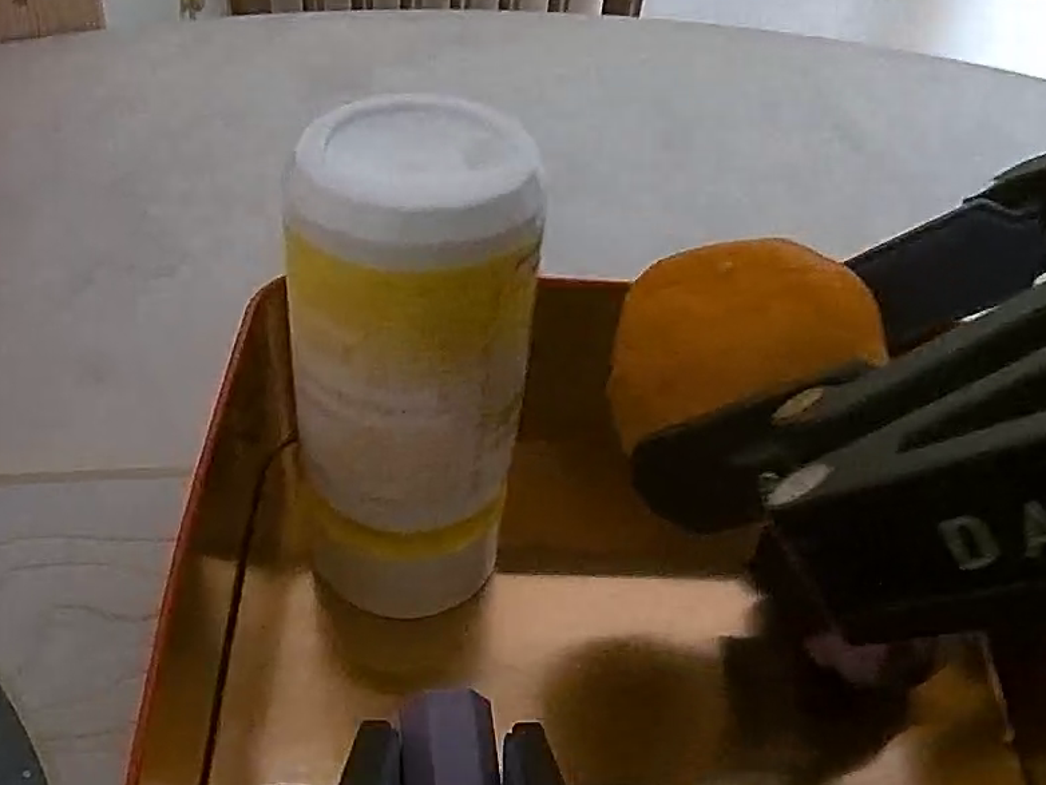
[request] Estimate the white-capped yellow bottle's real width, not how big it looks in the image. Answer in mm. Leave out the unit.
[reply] 41
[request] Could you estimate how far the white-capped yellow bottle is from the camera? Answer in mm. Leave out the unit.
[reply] 151
